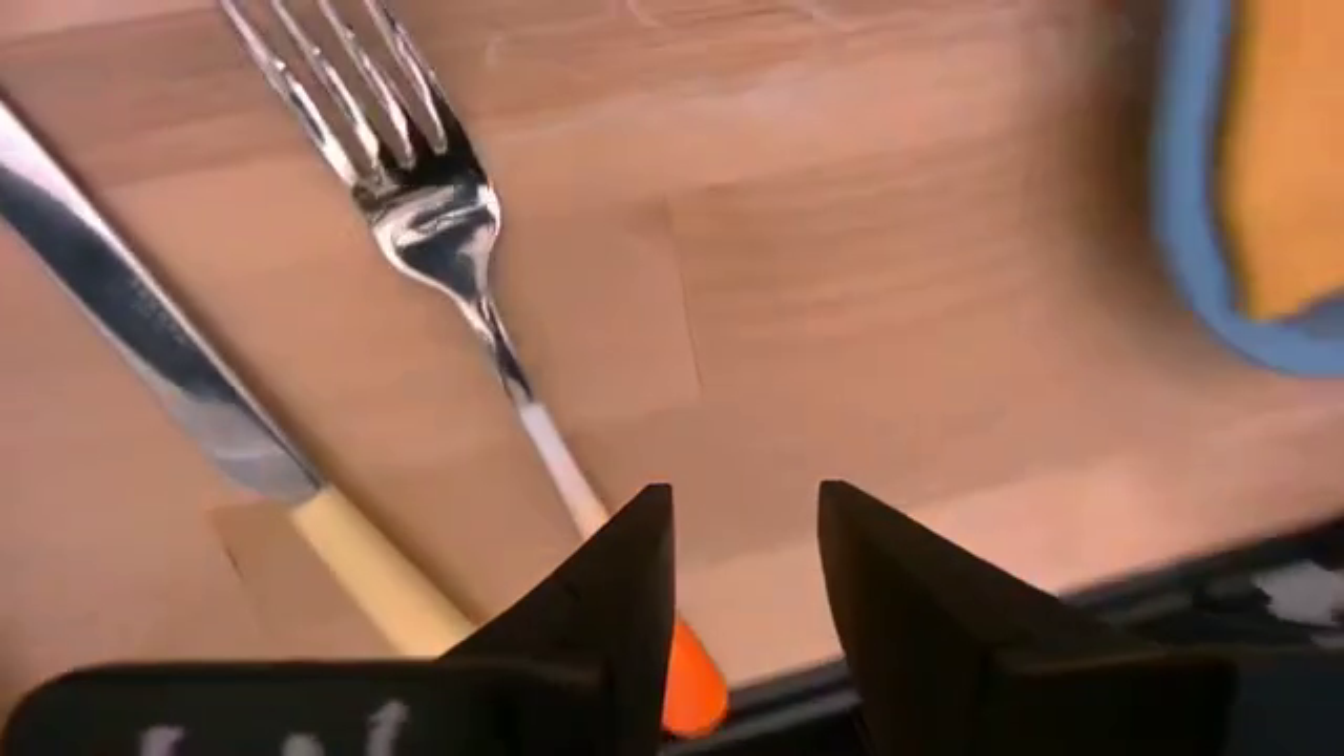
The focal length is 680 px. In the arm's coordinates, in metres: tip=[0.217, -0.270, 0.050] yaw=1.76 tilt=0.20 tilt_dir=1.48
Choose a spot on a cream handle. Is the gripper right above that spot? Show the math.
Cream handle: pixel (408, 607)
Where the gripper would land: (671, 363)
Gap right in the image ≈ -0.071 m
Gap up in the image ≈ -0.063 m
Image right, in the arm's axes = (cos(yaw), sin(yaw)) = (cos(1.76), sin(1.76)) = (-0.188, 0.982)
Image up, in the arm's axes = (-sin(yaw), cos(yaw)) = (-0.982, -0.188)
Move = gap right × image right + gap up × image up = -0.071 × (-0.188, 0.982) + (-0.063) × (-0.982, -0.188) = (0.075, -0.058) m
Target = tip + move = (0.217, -0.270) + (0.075, -0.058) = (0.292, -0.328) m
Length of the move = √(0.075² + (-0.058)²) = 0.095 m
Lined up (within 0.02 m)? 0.095 ≥ 0.02, so no
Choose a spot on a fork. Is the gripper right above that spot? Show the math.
Fork: pixel (412, 177)
Where the gripper would land: (671, 363)
Gap right in the image ≈ -0.054 m
Gap up in the image ≈ 0.045 m
Image right, in the arm's axes = (cos(yaw), sin(yaw)) = (cos(1.76), sin(1.76)) = (-0.188, 0.982)
Image up, in the arm's axes = (-sin(yaw), cos(yaw)) = (-0.982, -0.188)
Move = gap right × image right + gap up × image up = -0.054 × (-0.188, 0.982) + 0.045 × (-0.982, -0.188) = (-0.034, -0.061) m
Target = tip + move = (0.217, -0.270) + (-0.034, -0.061) = (0.183, -0.331) m
Length of the move = √((-0.034)² + (-0.061)²) = 0.070 m
Lined up (within 0.02 m)? 0.070 ≥ 0.02, so no
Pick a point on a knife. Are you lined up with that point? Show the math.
Knife: pixel (49, 211)
Where the gripper would land: (671, 363)
Gap right in the image ≈ -0.122 m
Gap up in the image ≈ 0.041 m
Image right, in the arm's axes = (cos(yaw), sin(yaw)) = (cos(1.76), sin(1.76)) = (-0.188, 0.982)
Image up, in the arm's axes = (-sin(yaw), cos(yaw)) = (-0.982, -0.188)
Move = gap right × image right + gap up × image up = -0.122 × (-0.188, 0.982) + 0.041 × (-0.982, -0.188) = (-0.017, -0.128) m
Target = tip + move = (0.217, -0.270) + (-0.017, -0.128) = (0.200, -0.398) m
Length of the move = √((-0.017)² + (-0.128)²) = 0.129 m
Lined up (within 0.02 m)? 0.129 ≥ 0.02, so no
